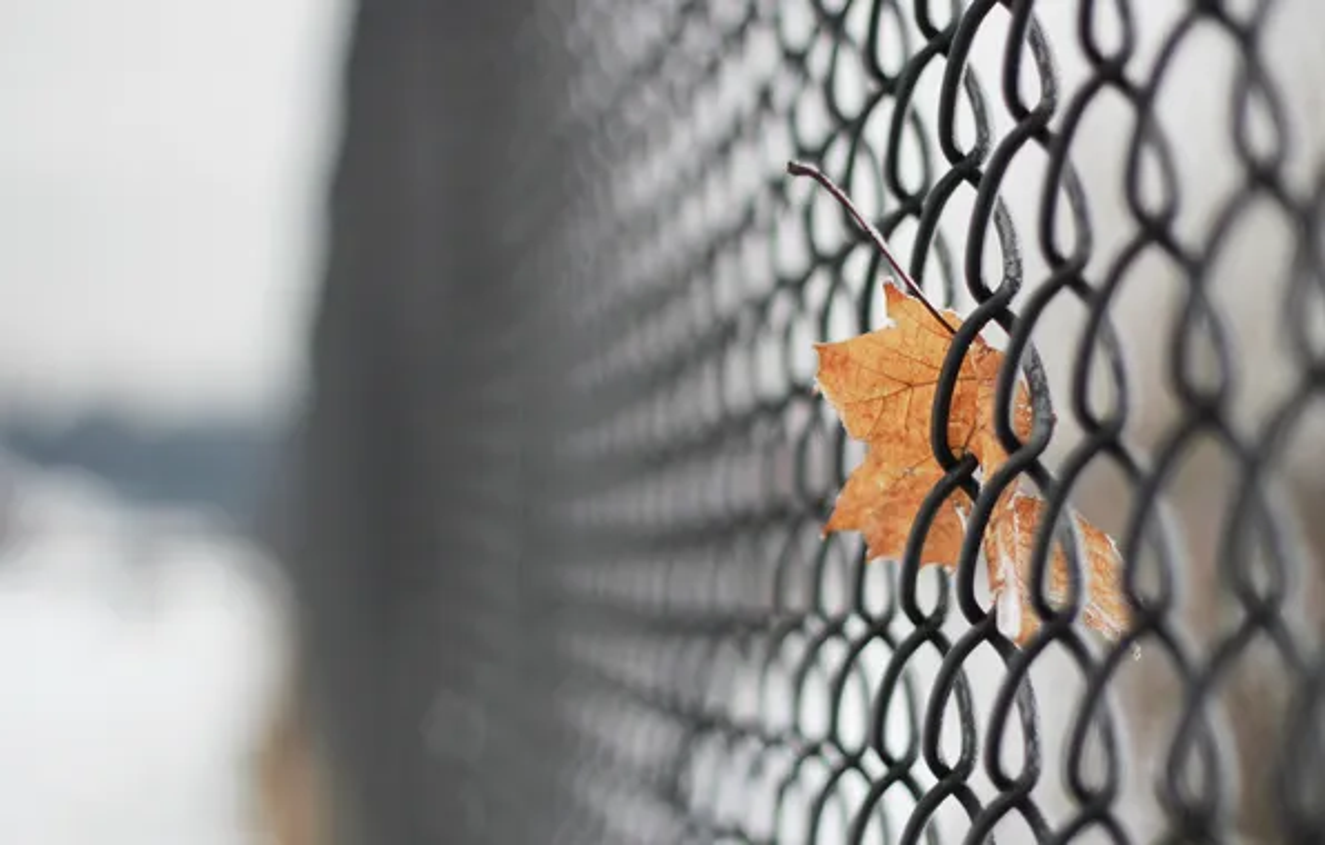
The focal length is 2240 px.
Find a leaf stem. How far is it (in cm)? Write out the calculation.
Pixel: (870, 232)
Endpoints: (801, 163), (954, 332)
Apparent size = √((954 − 801)² + (332 − 163)²) = 228 px
Real size ≈ 6.3 cm
Distance = focal length × real size ÷ apparent size = 2240 × 6.3 ÷ 228 = 61.9 cm
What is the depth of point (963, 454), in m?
0.572
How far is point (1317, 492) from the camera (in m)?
0.523
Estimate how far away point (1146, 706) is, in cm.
61.5
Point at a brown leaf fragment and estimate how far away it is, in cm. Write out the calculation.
Pixel: (901, 425)
Endpoints: (899, 557), (914, 301)
Apparent size = √((914 − 899)² + (557 − 301)²) = 256 px
Real size ≈ 6.8 cm
Distance = focal length × real size ÷ apparent size = 2240 × 6.8 ÷ 256 = 59.5 cm
